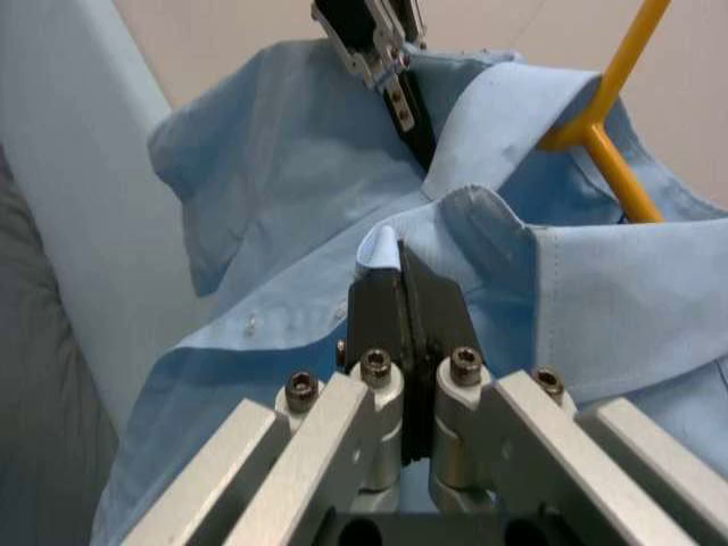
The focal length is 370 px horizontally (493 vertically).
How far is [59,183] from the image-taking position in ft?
3.010

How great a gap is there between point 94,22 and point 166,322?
0.675 metres

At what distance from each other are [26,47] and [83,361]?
28.28 inches

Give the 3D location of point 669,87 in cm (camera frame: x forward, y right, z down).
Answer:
(61.5, 51.7, -23.4)

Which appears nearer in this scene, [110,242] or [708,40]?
[708,40]

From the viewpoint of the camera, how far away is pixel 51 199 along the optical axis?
0.916 meters

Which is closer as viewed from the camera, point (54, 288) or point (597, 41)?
point (597, 41)

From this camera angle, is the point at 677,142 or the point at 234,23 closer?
the point at 677,142

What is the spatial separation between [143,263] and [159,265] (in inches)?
1.68

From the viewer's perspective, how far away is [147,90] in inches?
37.01

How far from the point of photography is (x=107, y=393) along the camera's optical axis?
796mm

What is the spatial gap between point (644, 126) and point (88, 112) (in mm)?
1215

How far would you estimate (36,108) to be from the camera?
973 millimetres

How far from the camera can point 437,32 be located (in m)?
0.765

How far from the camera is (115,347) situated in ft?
2.656

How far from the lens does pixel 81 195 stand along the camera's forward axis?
2.935 feet

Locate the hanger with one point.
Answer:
(603, 142)

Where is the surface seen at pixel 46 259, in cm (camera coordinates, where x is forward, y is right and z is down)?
(86.8, -74.3, -2.4)
